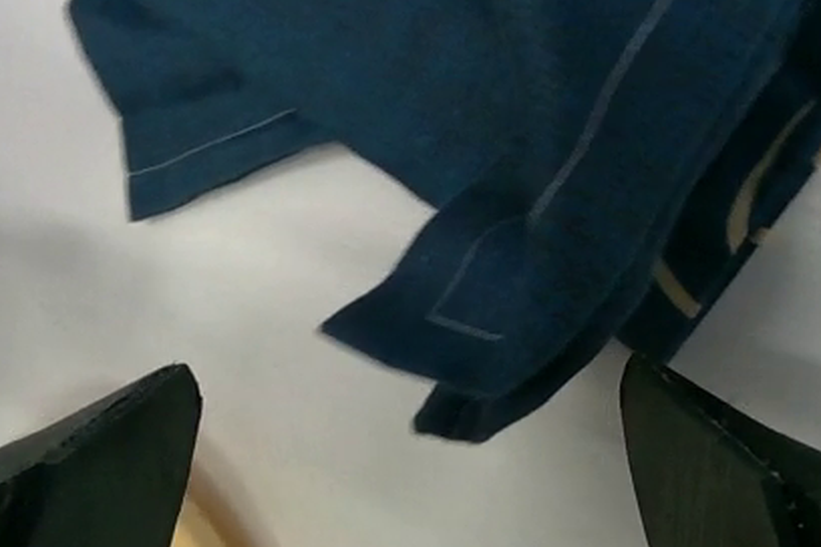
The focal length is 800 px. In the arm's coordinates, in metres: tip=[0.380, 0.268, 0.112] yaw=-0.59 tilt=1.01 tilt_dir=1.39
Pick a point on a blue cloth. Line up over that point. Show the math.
Blue cloth: at (596, 15)
Where the gripper would land: (575, 350)
Error right in the image ~ 0.038 m
Error up in the image ~ 0.062 m
Image right, in the arm's axes = (cos(yaw), sin(yaw)) = (cos(-0.59), sin(-0.59)) = (0.831, -0.556)
Image up, in the arm's axes = (-sin(yaw), cos(yaw)) = (0.556, 0.831)
Move = error right * image right + error up * image up = 0.038 * (0.831, -0.556) + 0.062 * (0.556, 0.831) = (0.066, 0.030) m
Target = tip + move = (0.380, 0.268) + (0.066, 0.030) = (0.446, 0.298) m
Length of the move = sqrt(0.066**2 + 0.030**2) = 0.072 m
Lined up to begin with (within 0.02 m)? 0.072 >= 0.02, so no
